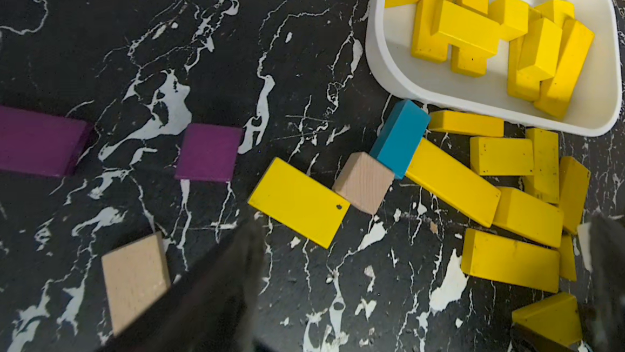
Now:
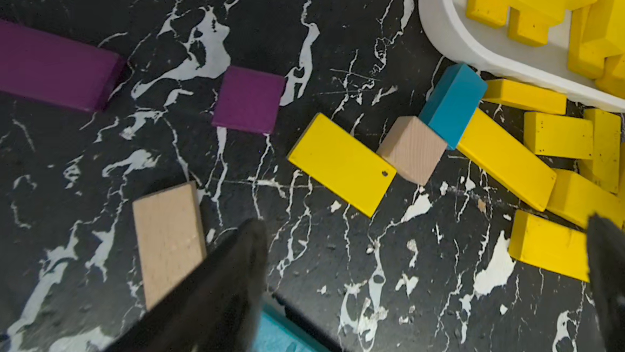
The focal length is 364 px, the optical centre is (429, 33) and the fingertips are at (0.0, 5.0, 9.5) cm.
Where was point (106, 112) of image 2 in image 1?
[75, 176]
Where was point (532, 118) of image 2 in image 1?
[476, 142]
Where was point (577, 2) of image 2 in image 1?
[510, 34]
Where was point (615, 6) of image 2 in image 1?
[542, 36]
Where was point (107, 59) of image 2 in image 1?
[75, 127]
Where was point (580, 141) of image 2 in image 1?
[521, 159]
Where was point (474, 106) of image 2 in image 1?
[419, 137]
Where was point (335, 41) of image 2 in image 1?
[289, 89]
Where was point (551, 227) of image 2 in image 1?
[497, 241]
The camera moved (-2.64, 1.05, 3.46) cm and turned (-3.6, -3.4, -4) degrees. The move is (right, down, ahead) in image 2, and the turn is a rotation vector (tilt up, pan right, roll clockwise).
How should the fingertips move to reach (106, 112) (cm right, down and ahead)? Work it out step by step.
Same point in image 1: (75, 176)
Lens distortion: small
Without the rotation = (75, 176) rotated by (3.6, 3.4, 4) degrees = (113, 121)
Disparity in y = 121 - 112 = 9 px, too small to triangulate
Depth by eye ~ 18.8 cm
Right of the camera ~ -16.7 cm
Down from the camera ~ 3.9 cm
From the fingertips = (right, down, depth) - fingertips = (-16.7, 3.9, 18.8) - (0.0, 5.0, 9.5) = (-16.7, -1.1, 9.3) cm
If I closed now, would that point be between the fingertips? no
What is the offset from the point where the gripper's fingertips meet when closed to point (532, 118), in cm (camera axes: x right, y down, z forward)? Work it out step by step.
Same point in image 1: (476, 142)
Lens distortion: small
Without the rotation = (476, 142) rotated by (3.6, 3.4, 4) degrees = (490, 122)
Disparity in x = 490 - 532 = -42 px
Pixels from centre = 490 - 429 = 61 px
Depth = (focal length * move right - pixels from centre * move ahead) / disparity = (364 * (-2.64) - 61 * 3.46) / (-42) = (-960.96 - 211.06) / (-42) = -1172.02 / (-42) = 27.9 cm
Right of the camera ~ 7.9 cm
Down from the camera ~ 6.2 cm
From the fingertips = (right, down, depth) - fingertips = (7.9, 6.2, 27.9) - (0.0, 5.0, 9.5) = (7.9, 1.2, 18.4) cm
If I closed now, would that point be between the fingertips? no
